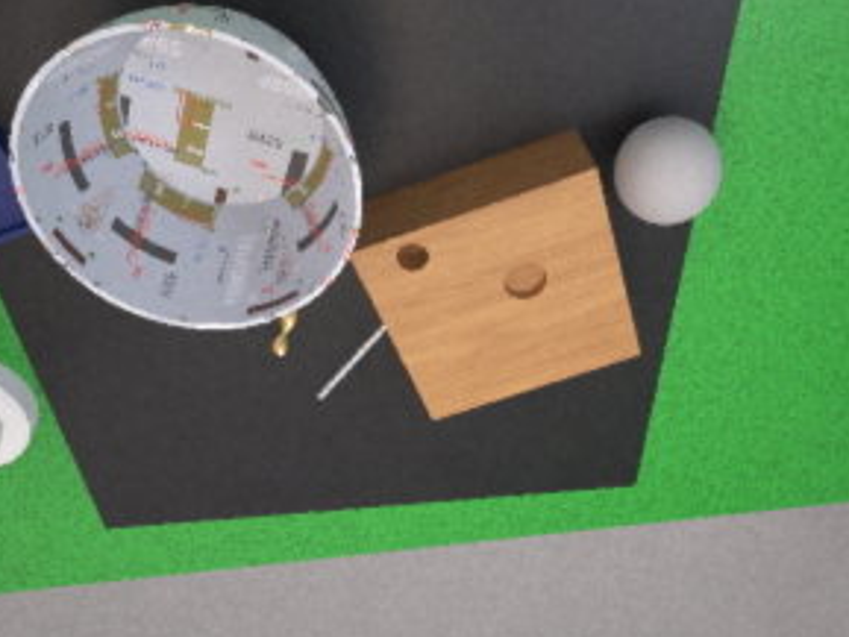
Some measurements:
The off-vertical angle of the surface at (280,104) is 90°.
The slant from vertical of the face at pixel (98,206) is 11°.
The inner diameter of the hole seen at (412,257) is 1.7 cm.
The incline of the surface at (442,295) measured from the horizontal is 0°.
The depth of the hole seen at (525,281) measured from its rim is 0.8 cm.
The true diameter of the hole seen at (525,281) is 2.4 cm.
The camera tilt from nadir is 36°.
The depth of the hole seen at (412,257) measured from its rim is 1.7 cm.
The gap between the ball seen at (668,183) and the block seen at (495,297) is 1.1 cm.
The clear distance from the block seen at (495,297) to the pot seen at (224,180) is 1.6 cm.
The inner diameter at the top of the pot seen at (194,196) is 13.5 cm.
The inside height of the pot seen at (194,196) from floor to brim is 8.9 cm.
